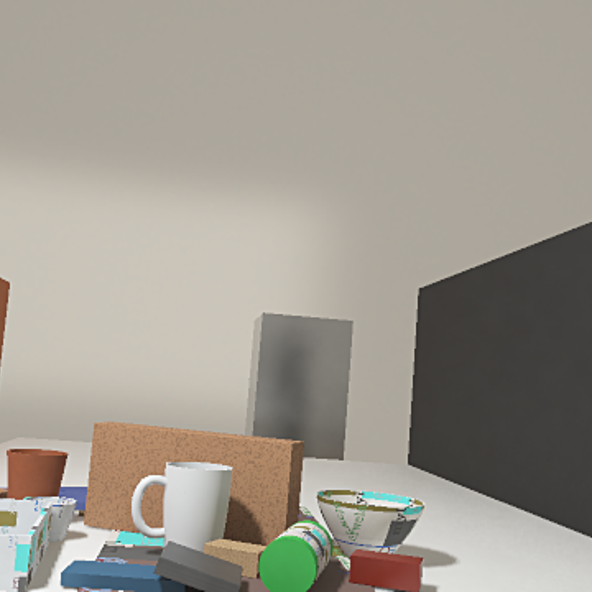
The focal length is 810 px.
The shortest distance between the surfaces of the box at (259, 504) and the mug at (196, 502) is 3 centimetres.
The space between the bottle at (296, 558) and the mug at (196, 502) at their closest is 7 centimetres.
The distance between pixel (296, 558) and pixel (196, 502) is 15 centimetres.
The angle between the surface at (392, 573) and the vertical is 0 degrees.
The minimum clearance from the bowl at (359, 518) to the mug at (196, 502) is 11 centimetres.
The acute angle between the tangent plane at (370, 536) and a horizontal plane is 57 degrees.
